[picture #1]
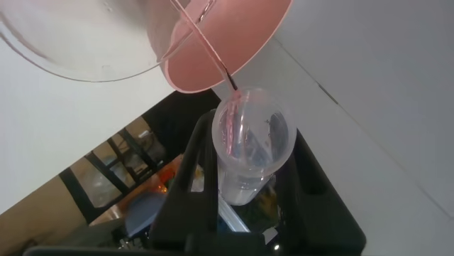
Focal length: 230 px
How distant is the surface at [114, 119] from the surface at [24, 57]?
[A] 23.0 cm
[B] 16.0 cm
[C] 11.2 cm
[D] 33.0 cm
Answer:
B
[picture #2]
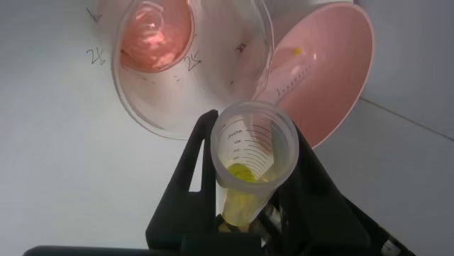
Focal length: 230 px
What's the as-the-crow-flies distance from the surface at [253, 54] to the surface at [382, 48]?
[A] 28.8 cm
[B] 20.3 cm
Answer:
B
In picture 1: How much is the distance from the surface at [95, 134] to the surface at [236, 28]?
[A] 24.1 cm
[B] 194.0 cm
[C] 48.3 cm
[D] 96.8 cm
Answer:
A
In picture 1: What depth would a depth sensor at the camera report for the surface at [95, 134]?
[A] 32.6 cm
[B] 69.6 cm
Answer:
A
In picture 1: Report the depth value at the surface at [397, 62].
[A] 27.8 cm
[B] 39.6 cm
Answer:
A
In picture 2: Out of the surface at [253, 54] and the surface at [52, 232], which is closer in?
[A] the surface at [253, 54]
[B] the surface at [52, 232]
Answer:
A
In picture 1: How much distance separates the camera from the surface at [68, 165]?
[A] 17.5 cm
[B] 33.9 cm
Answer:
B
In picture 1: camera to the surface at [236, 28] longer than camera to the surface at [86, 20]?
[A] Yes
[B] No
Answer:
A
